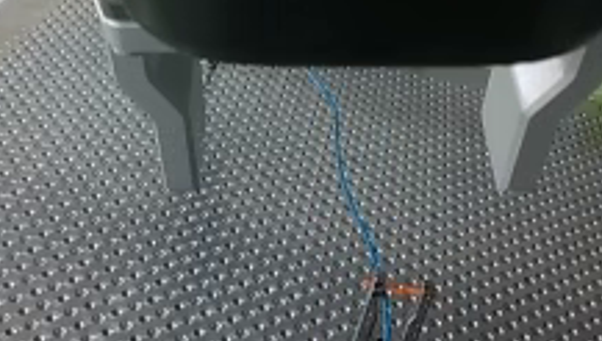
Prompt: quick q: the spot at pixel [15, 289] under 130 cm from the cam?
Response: yes

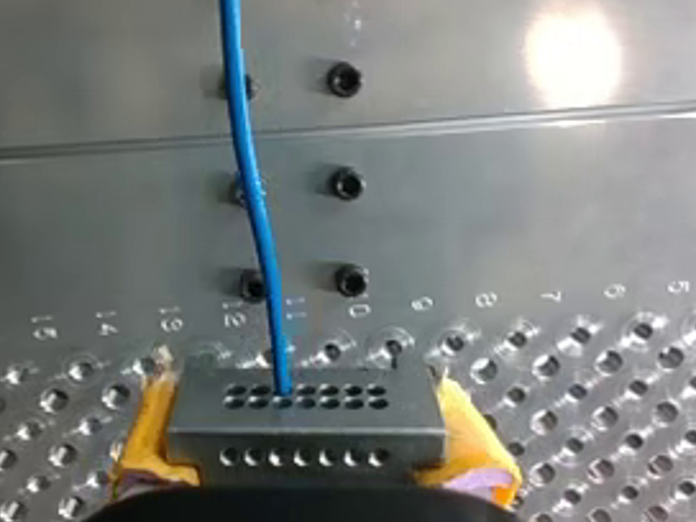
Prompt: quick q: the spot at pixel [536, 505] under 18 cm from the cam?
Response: no

